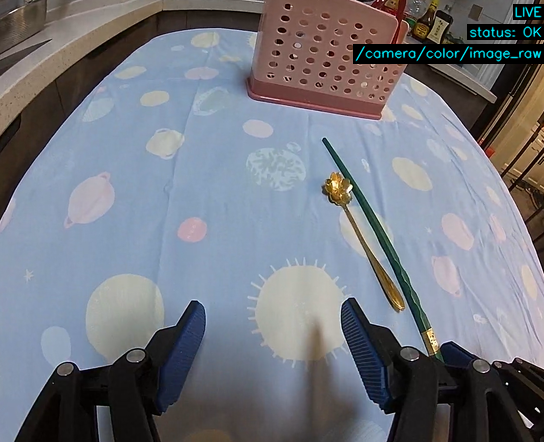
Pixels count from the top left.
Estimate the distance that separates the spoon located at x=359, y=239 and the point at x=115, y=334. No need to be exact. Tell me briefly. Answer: They're about 0.18 m apart.
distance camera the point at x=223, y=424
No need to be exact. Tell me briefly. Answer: Roughly 0.10 m from the viewpoint.
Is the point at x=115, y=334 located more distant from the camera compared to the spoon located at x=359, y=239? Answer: No.
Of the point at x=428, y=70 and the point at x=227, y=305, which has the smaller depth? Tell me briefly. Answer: That's the point at x=227, y=305.
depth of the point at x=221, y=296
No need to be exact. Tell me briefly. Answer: Looks like 0.15 m.
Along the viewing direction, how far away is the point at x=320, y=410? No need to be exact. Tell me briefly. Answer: Its depth is about 0.12 m.
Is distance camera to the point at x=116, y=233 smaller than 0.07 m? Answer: No.
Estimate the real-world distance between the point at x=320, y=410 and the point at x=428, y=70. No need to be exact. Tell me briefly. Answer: Best guess: 1.04 m.
